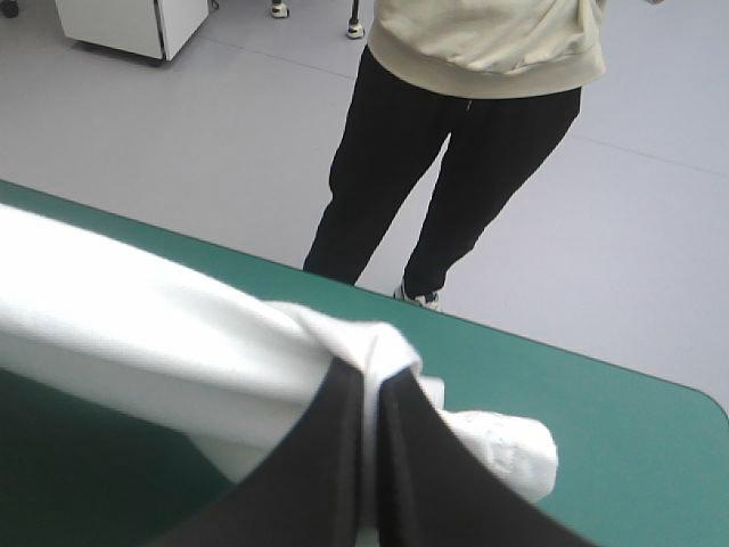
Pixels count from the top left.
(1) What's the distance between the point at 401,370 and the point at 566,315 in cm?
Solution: 156cm
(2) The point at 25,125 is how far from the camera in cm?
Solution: 184cm
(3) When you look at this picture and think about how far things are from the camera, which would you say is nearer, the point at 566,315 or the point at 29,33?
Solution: The point at 566,315
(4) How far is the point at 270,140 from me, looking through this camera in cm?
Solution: 196cm
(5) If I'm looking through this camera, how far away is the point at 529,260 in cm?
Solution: 167cm
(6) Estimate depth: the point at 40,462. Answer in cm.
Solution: 45cm
